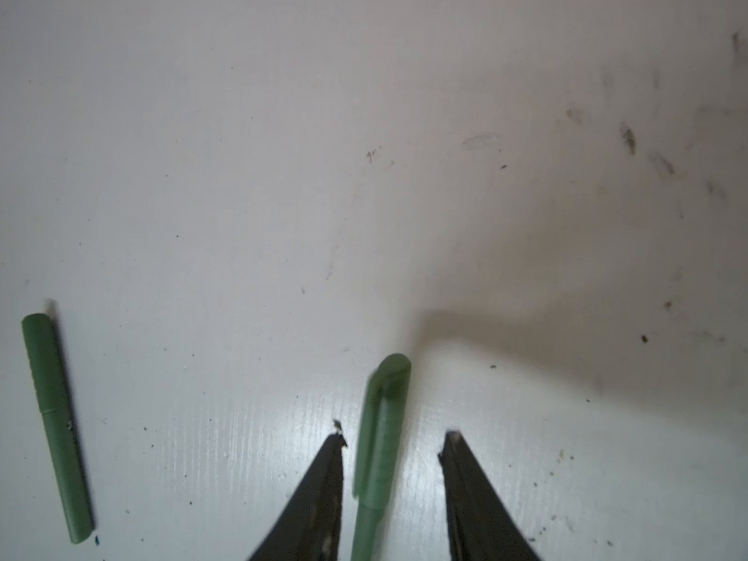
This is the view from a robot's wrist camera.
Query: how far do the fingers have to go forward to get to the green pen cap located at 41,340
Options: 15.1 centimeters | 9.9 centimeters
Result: 9.9 centimeters
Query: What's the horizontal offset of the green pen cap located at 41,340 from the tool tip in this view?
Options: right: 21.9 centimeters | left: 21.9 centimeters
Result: left: 21.9 centimeters
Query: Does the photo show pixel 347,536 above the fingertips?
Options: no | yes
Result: no
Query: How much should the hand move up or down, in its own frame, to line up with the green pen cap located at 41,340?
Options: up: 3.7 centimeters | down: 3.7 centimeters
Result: down: 3.7 centimeters
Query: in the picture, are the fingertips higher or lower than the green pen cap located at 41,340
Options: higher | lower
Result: lower
